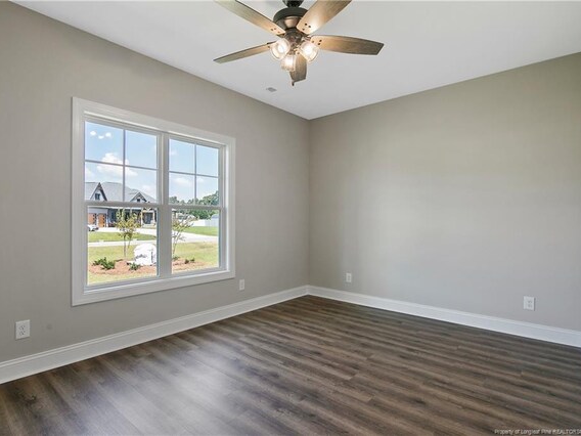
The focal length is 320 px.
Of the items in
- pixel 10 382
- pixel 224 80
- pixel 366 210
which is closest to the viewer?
pixel 10 382

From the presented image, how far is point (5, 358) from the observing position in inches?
92.6

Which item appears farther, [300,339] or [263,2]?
[300,339]

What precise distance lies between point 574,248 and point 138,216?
171 inches

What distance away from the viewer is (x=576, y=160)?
3.26 m

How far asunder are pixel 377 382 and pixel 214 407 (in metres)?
1.21

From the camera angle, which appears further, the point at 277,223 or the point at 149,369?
the point at 277,223

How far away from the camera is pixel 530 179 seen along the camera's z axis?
3.49 m

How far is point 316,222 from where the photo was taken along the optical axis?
207 inches

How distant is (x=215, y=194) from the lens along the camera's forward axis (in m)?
4.06

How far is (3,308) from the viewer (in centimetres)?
235

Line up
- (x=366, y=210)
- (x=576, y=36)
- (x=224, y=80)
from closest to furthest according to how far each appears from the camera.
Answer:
1. (x=576, y=36)
2. (x=224, y=80)
3. (x=366, y=210)

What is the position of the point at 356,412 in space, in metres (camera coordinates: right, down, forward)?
(0.42, 1.24, 2.08)

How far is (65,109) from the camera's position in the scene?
267 cm

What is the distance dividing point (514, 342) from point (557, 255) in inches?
38.2

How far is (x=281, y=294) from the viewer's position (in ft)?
15.8

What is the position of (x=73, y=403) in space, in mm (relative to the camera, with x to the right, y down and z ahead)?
(-1437, 1226, 2084)

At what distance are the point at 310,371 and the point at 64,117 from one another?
9.62ft

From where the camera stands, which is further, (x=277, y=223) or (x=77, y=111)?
(x=277, y=223)

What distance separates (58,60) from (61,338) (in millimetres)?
2315

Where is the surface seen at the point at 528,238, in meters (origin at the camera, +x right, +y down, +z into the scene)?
(2.48, 0.22, 3.50)

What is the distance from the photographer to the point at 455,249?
3938 mm

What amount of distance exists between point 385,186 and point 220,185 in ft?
7.33
